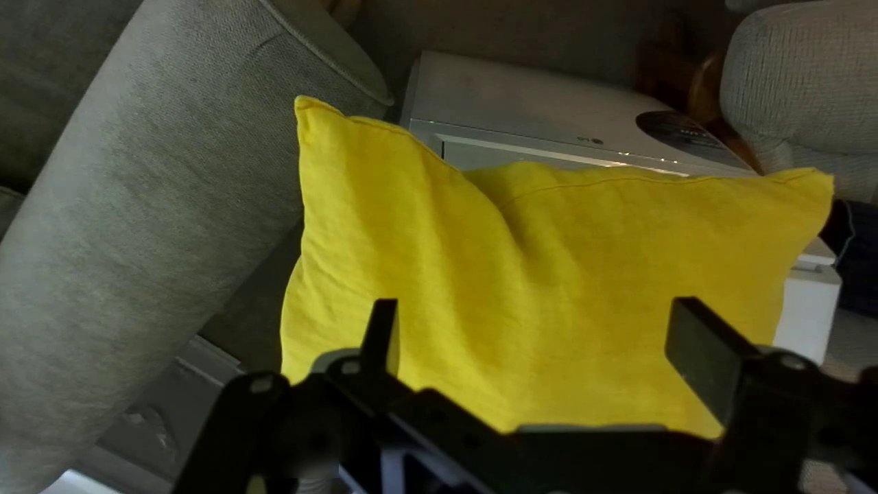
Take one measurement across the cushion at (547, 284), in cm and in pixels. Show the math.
True size ≈ 34.4 cm
Edge pixels: (300, 249), (779, 318)
Apparent size = sqrt((779 - 300)^2 + (318 - 249)^2) = 484 px
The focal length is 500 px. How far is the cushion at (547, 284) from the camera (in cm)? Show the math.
Distance from the camera = focal length * true size / apparent size = 500 * 34.4 / 484 = 35.5 cm
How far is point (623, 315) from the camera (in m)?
0.32
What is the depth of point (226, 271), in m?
0.63
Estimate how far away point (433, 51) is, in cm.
112.9
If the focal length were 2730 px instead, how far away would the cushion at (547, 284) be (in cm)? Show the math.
Distance from the camera = focal length * true size / apparent size = 2730 * 34.4 / 484 = 194.0 cm
